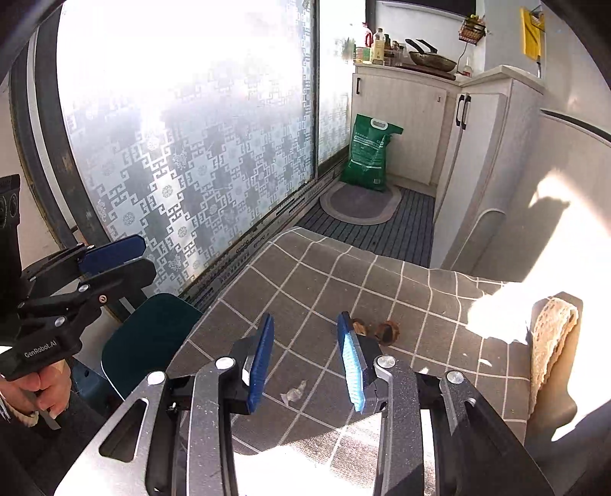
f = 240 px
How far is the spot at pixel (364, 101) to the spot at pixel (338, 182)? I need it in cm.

52.4 centimeters.

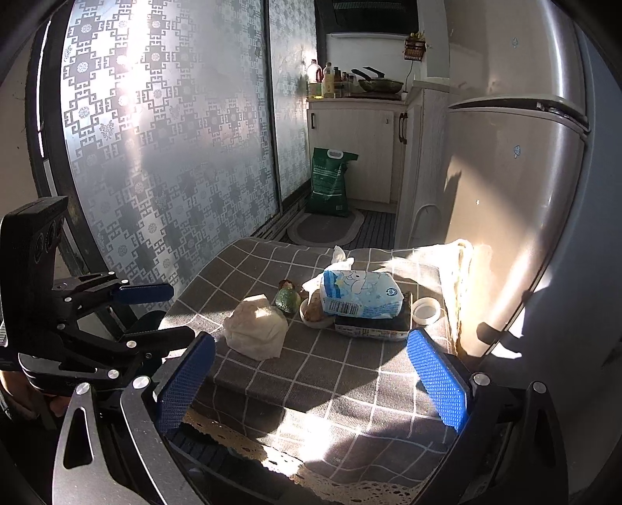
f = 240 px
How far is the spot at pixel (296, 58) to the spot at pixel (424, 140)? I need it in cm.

120.7 centimeters.

